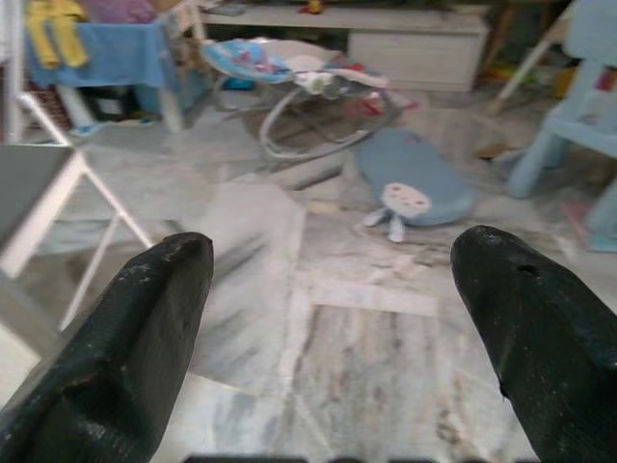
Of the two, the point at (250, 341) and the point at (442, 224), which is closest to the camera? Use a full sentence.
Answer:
Between the point at (250, 341) and the point at (442, 224), the one closer to the camera is the point at (250, 341).
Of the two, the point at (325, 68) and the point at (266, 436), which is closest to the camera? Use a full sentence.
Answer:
Between the point at (325, 68) and the point at (266, 436), the one closer to the camera is the point at (266, 436).
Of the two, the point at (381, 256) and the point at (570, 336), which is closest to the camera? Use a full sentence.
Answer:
Between the point at (381, 256) and the point at (570, 336), the one closer to the camera is the point at (570, 336).
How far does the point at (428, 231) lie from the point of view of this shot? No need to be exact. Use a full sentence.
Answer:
From where the picture was taken, the point at (428, 231) is about 46 in away.
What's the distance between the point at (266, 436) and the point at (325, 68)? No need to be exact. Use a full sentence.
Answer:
A string stretched from the point at (266, 436) to the point at (325, 68) would measure 52 in.
